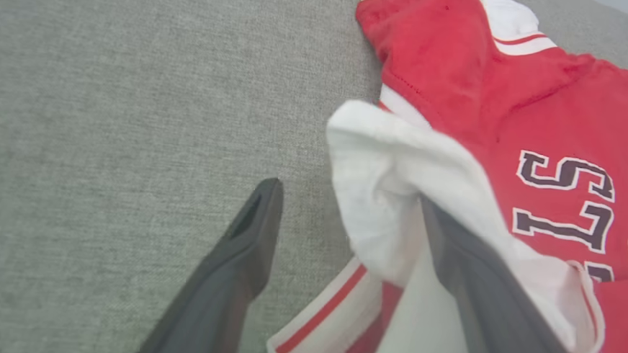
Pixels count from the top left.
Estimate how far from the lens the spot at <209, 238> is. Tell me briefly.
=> From the viewpoint of this photo, the spot at <209, 238> is 14.5 cm away.
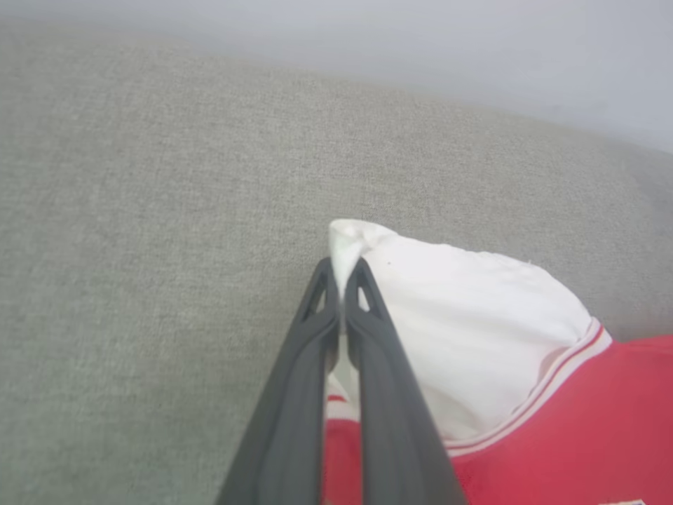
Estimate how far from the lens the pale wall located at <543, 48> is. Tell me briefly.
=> From the viewpoint of this photo, the pale wall located at <543, 48> is 43.2 cm away.
